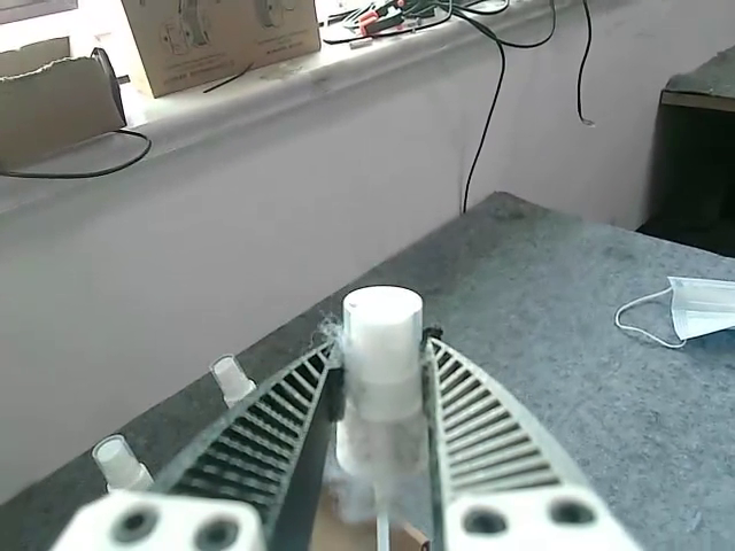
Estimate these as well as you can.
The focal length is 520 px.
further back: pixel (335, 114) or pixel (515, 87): pixel (515, 87)
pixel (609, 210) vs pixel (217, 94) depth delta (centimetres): 63
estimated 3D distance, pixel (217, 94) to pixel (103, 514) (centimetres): 44
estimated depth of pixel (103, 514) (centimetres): 8
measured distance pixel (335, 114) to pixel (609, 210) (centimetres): 76
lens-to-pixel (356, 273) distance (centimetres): 65
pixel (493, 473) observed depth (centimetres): 9
